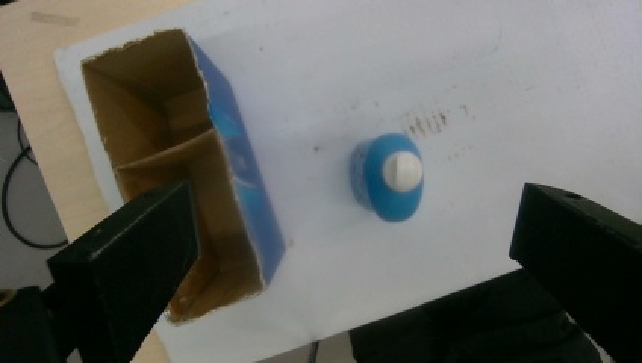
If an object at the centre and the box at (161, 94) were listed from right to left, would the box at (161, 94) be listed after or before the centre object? After.
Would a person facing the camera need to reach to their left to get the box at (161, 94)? No.
